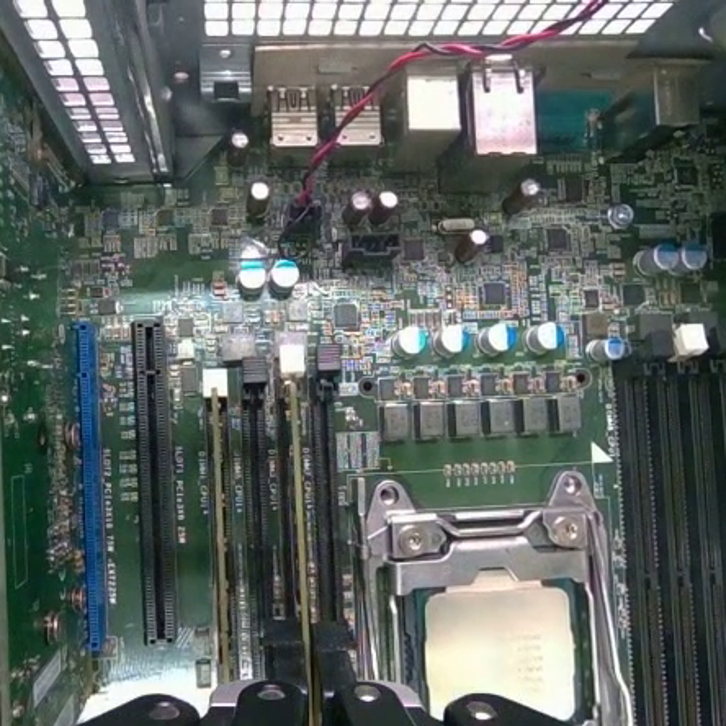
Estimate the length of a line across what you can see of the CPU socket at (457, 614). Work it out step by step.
Actual span ≈ 7.5 cm
Endpoints: (359, 620), (612, 606)
Apparent span = √((612 − 359)² + (620 − 606)²) = 253 px
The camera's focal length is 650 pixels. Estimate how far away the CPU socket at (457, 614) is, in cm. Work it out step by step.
Distance = focal length × actual span / apparent span = 650 × 7.5 / 253 = 19.3 cm
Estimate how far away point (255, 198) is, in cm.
18.2
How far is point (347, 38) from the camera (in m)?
0.159
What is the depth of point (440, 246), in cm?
19.6
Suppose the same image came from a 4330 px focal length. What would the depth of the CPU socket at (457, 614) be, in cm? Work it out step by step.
Distance = focal length × actual span / apparent span = 4330 × 7.5 / 253 = 128.4 cm
